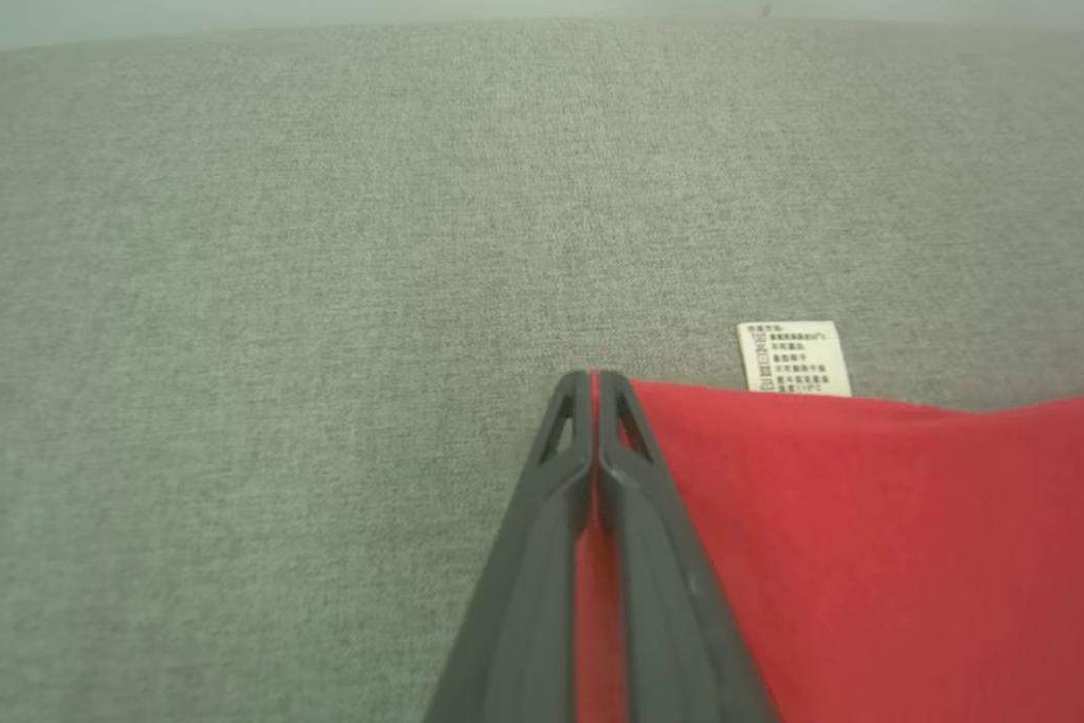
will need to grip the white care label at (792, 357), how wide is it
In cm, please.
2.7 centimeters

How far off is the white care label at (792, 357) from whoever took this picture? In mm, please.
125 millimeters

